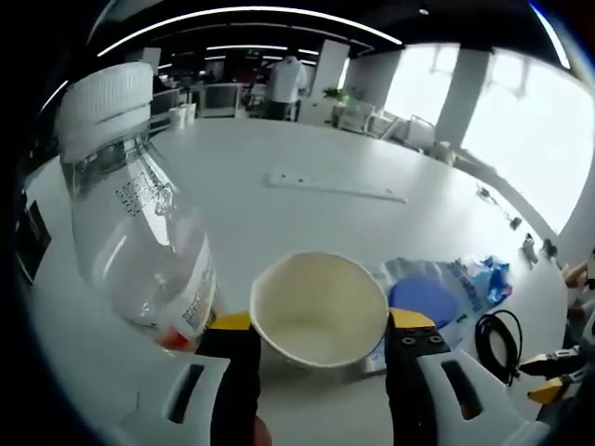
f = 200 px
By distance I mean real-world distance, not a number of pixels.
spatial distance the point at [232, 332] to the point at [267, 100] - 2.78 meters
spatial distance the point at [316, 93] to the point at [469, 173] - 4.37 meters
spatial distance the point at [372, 82] to the point at [378, 216] - 5.27 meters
distance from camera to the point at [267, 100] - 2.15 meters
estimated depth of the point at [232, 332] - 0.08 meters
the point at [372, 82] distance from lens - 3.83 meters
